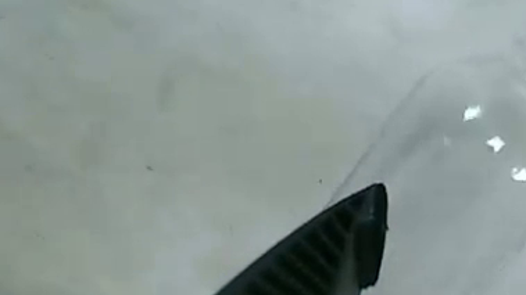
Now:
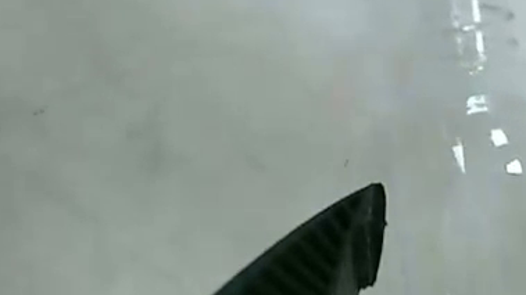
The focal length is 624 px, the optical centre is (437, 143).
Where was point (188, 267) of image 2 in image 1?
[232, 49]
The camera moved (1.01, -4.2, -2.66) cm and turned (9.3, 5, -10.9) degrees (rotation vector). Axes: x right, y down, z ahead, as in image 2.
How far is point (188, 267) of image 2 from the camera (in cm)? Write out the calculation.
Match in image 1: (232, 49)
Lens distortion: small
Corrected for the turn = (232, 49) rotated by (-9.3, -5, 10.9) degrees = (186, 106)
Shift in y = 106 - 267 = -161 px
Pixels from centre = 106 - 143 = -37 px
Depth = (focal length * move down - pixels from centre * move ahead) / shift = (624 * (-4.2) - (-37) * (-2.66)) / (-161) = (-2620.8 - 98.42) / (-161) = -2719.22 / (-161) = 16.9 cm
